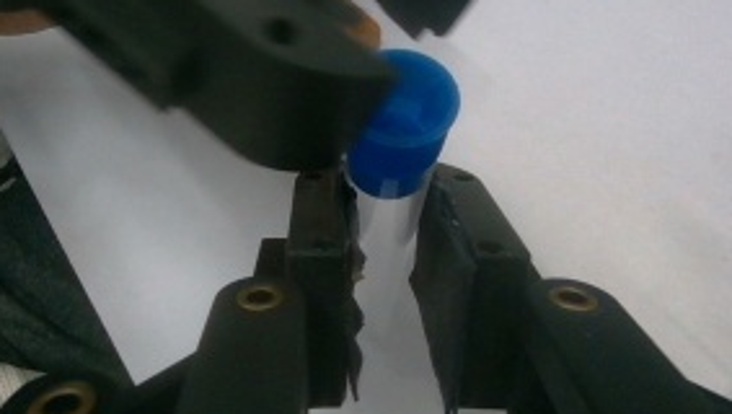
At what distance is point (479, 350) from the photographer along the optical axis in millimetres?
79

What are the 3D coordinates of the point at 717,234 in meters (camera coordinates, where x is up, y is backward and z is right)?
(-0.010, -0.230, 0.137)

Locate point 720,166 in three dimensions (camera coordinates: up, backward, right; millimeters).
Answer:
(17, -245, 148)

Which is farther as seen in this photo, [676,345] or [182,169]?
[182,169]

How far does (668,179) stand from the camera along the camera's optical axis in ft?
0.792

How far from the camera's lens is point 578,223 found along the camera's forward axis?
0.753ft

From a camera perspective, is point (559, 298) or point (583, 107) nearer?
point (559, 298)

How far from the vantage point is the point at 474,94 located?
0.858 ft

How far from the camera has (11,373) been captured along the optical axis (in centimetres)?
23.2

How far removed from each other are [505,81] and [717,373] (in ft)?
0.469

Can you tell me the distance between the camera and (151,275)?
21.1cm

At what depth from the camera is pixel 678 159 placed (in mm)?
247

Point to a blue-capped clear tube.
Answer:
[399, 148]

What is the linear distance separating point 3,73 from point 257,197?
0.148 meters

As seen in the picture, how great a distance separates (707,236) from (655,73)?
0.280ft

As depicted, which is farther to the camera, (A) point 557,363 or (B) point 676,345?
(B) point 676,345

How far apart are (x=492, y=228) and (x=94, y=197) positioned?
0.195m

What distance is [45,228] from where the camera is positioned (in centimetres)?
26.7
